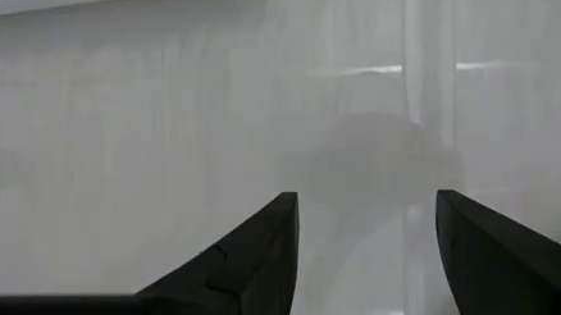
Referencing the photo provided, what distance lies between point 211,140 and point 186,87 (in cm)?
3.4

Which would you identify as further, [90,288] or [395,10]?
[90,288]

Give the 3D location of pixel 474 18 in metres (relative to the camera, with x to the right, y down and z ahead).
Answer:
(0.106, -0.076, 0.213)

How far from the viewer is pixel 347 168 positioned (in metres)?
0.230

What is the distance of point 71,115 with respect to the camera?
0.258 meters

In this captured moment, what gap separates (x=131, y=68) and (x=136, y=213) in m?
0.085

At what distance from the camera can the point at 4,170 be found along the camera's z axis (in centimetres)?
26.7

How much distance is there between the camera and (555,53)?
206mm

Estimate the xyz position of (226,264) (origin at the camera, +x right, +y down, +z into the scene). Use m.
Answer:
(-0.009, 0.017, 0.069)

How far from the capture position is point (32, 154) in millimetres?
263

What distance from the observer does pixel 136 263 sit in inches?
10.04

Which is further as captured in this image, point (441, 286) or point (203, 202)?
point (203, 202)

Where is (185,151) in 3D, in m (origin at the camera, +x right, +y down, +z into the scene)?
(-0.054, -0.004, 0.246)

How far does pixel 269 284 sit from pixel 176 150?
0.180 meters

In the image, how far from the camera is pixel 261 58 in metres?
0.236

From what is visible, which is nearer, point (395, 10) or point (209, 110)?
point (395, 10)

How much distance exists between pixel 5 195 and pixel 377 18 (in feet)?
0.800

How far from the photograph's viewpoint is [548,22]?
0.676 ft

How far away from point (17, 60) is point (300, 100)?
173mm

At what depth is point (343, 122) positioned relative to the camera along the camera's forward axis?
9.01 inches
